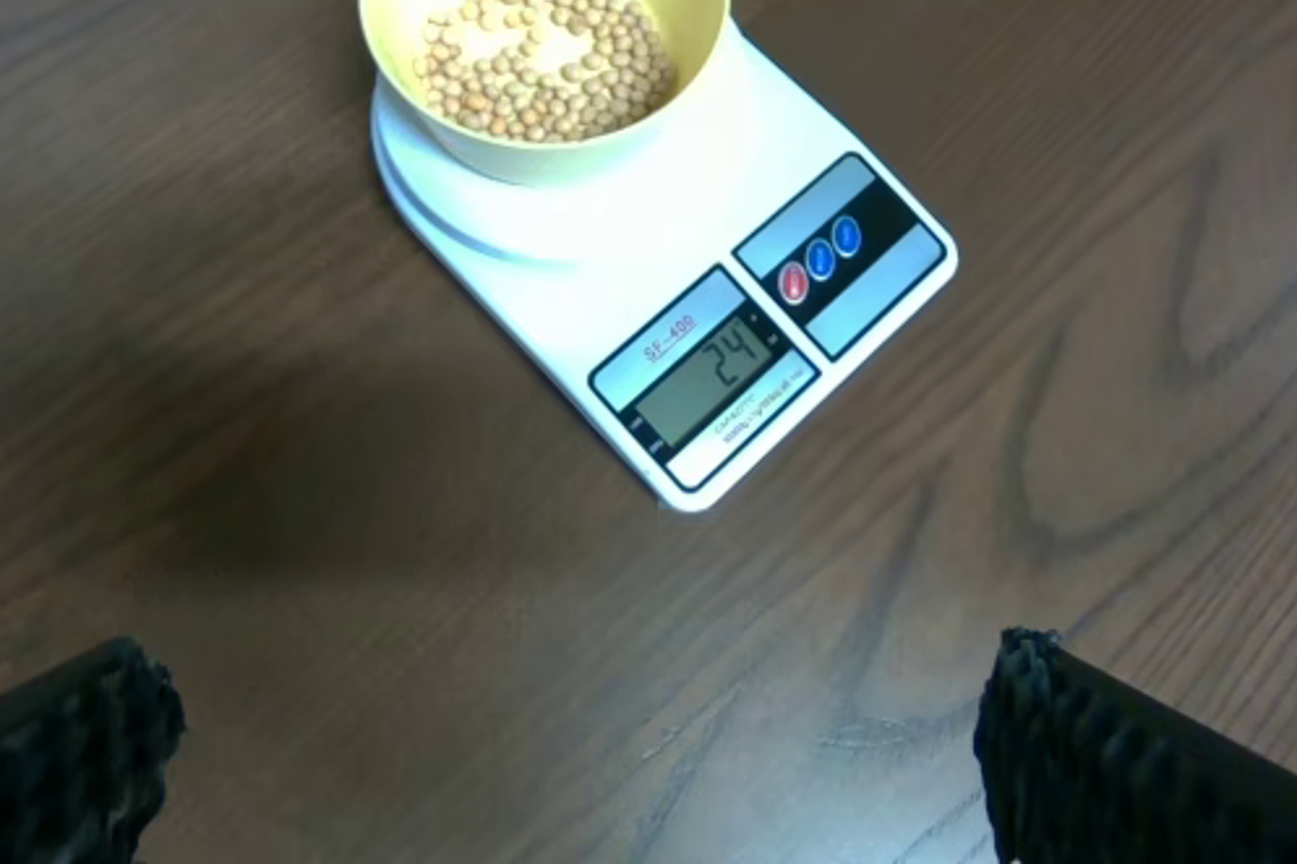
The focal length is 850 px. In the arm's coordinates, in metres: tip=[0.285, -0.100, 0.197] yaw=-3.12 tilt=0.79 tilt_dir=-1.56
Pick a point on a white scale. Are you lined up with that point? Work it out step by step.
White scale: at (700, 280)
Where the gripper would land, going straight down: (572, 690)
Offset right in the image ≈ 0.046 m
Offset up in the image ≈ 0.141 m
Image right, in the arm's axes = (cos(yaw), sin(yaw)) = (cos(-3.12), sin(-3.12)) = (-1.000, -0.022)
Image up, in the arm's axes = (-sin(yaw), cos(yaw)) = (0.022, -1.000)
Move = offset right · image right + offset up · image up = 0.046 · (-1.000, -0.022) + 0.141 · (0.022, -1.000) = (-0.043, -0.142) m
New position = tip + move = (0.285, -0.100) + (-0.043, -0.142) = (0.242, -0.242) m
Length of the move = √((-0.043)² + (-0.142)²) = 0.148 m
Lined up (within 0.02 m)? 0.148 ≥ 0.02, so no
